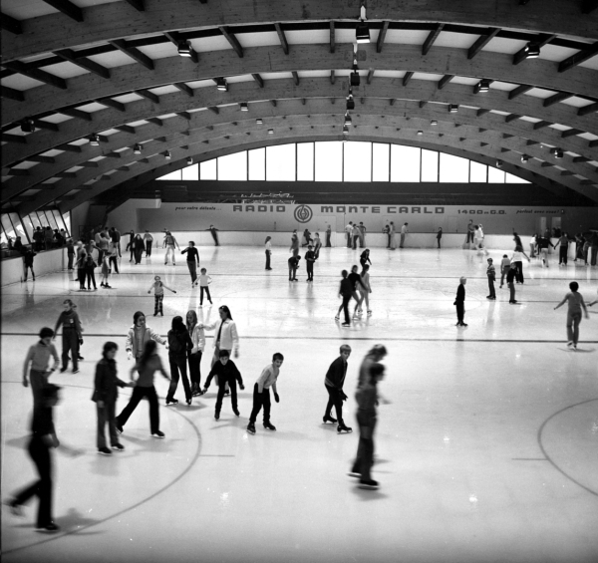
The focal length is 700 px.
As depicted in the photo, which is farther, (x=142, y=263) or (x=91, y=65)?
(x=142, y=263)

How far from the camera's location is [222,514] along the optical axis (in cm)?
676

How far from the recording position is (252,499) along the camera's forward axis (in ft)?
23.4

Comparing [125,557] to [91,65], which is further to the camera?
[91,65]

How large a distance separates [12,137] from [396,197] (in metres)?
28.9

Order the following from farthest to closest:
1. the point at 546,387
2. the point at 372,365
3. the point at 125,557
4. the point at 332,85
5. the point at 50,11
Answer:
the point at 332,85
the point at 50,11
the point at 546,387
the point at 372,365
the point at 125,557

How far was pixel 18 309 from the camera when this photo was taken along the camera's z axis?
19703 millimetres

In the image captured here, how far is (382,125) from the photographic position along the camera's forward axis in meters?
36.3

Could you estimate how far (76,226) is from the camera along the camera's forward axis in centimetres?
4581

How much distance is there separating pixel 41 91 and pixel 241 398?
44.9 ft

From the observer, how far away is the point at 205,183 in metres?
48.9

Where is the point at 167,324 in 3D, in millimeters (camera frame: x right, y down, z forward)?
(-3288, 1075, 17516)

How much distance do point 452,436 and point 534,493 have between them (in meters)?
1.92

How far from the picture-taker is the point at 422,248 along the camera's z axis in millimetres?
44938

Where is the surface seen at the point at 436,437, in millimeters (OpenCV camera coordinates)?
(1802, 2057, 9180)

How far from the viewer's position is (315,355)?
14070 millimetres

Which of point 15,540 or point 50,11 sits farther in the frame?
point 50,11

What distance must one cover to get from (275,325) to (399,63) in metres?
8.60

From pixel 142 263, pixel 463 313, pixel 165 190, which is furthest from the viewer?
pixel 165 190

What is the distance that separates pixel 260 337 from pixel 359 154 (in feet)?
113

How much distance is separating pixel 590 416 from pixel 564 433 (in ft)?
3.50

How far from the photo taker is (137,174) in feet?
148

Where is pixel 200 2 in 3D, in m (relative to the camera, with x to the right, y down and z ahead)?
(-2.12, -6.02, 15.06)
